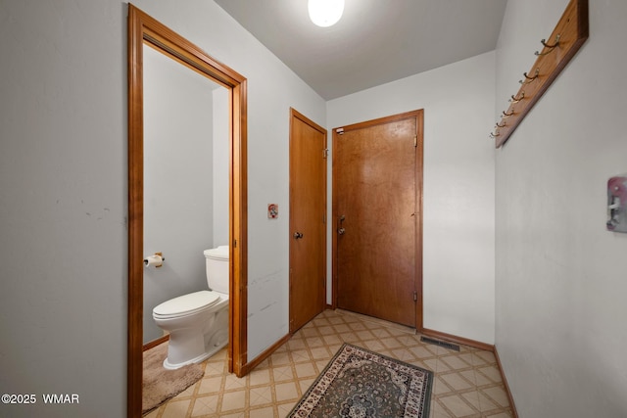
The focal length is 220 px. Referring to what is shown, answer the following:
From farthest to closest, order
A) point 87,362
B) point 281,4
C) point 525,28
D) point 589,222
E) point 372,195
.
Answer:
1. point 372,195
2. point 281,4
3. point 525,28
4. point 87,362
5. point 589,222

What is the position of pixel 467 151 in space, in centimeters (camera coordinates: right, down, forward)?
(133, -50, 191)

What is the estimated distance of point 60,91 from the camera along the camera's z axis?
2.74ft

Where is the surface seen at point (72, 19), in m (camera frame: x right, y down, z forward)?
(-0.93, -0.73, 0.85)

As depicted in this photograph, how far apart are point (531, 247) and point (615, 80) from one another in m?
0.76

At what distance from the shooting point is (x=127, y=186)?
1.01 meters

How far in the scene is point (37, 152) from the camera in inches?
31.0

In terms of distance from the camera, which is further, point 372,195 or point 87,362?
point 372,195

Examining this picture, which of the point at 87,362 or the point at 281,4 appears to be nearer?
the point at 87,362

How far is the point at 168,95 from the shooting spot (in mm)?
2174

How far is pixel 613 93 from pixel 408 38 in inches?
62.0

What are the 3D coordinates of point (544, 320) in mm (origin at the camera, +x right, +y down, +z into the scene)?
(895, 433, 861)

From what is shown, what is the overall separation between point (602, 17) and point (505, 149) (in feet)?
3.82

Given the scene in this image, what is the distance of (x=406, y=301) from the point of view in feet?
7.18

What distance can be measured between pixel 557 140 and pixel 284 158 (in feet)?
5.44

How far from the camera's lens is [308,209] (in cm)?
231

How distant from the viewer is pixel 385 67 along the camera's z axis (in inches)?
80.0

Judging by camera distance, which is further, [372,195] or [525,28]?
[372,195]

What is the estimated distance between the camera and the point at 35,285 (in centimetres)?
79

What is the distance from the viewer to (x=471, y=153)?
1895 millimetres

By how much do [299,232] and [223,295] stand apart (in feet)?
2.98

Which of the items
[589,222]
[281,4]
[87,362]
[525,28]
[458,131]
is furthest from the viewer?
[458,131]

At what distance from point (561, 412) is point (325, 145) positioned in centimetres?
245
